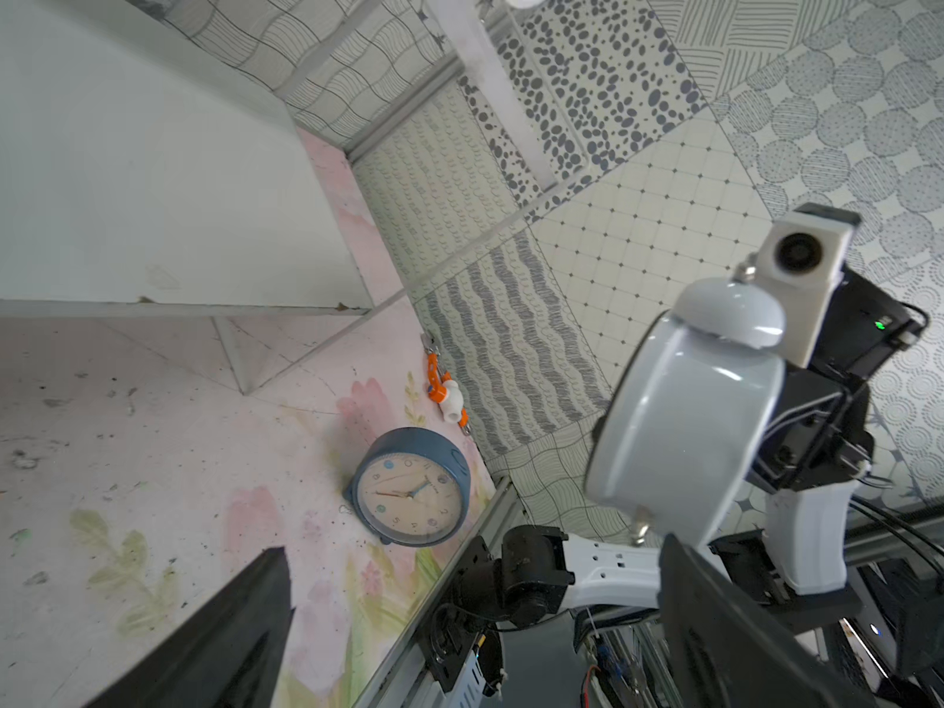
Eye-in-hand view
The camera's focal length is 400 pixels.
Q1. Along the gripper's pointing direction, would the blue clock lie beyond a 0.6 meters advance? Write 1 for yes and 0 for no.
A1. 0

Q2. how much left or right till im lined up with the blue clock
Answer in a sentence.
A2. I'd say 0.073 meters to the left.

